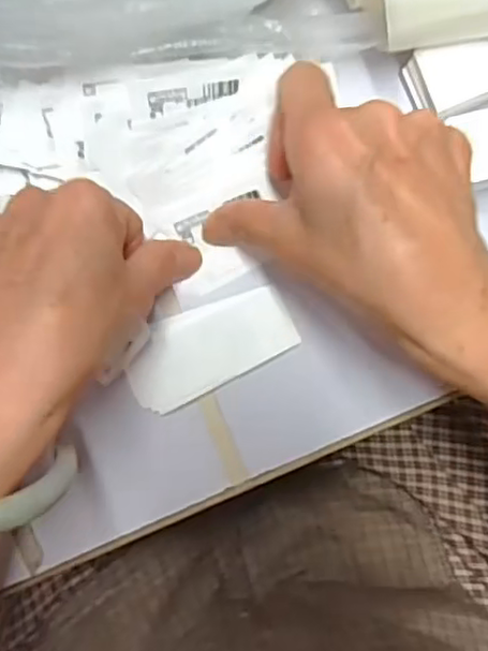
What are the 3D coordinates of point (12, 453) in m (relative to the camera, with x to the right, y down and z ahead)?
(-0.078, 0.043, 0.233)

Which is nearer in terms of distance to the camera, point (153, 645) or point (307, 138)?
point (307, 138)

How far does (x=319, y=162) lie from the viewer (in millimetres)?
258

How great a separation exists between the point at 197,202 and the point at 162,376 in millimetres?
84

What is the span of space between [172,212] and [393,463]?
0.638 ft

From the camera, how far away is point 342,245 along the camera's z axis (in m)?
0.257

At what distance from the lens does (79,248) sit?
25.1cm

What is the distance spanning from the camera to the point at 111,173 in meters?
0.312

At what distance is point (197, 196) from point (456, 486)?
8.81 inches

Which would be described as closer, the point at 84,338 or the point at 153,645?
the point at 84,338

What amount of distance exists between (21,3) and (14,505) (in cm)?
17.7

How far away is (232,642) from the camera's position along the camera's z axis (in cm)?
34.6

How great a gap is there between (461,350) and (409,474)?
0.164 meters

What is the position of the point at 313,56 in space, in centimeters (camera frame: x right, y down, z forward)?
(3.3, -12.8, 33.0)

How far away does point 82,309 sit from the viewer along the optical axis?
24.5cm

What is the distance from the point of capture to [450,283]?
253mm

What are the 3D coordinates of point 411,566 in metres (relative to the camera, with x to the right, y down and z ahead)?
(0.092, 0.133, 0.394)

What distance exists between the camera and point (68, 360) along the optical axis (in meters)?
0.242

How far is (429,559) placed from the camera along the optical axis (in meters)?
0.398

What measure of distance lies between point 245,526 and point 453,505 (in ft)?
0.386
